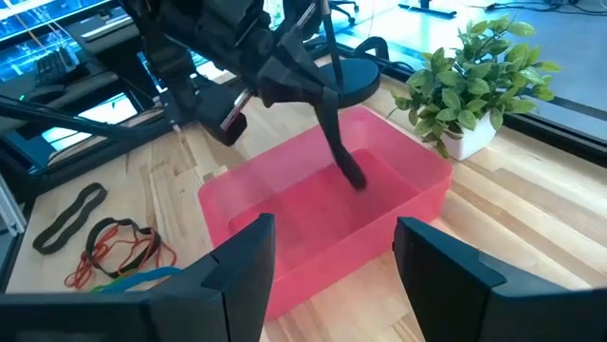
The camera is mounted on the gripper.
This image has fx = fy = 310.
Should you shift left or right to be lined up with the potted plant?
=> Confirmed: right.
Distance, please: fingertips to the pink bin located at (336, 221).
=> About 27.9 centimetres.
Along the gripper's pointing direction, would the potted plant lie beyond a 9 centimetres advance? Return a boolean.
=> True
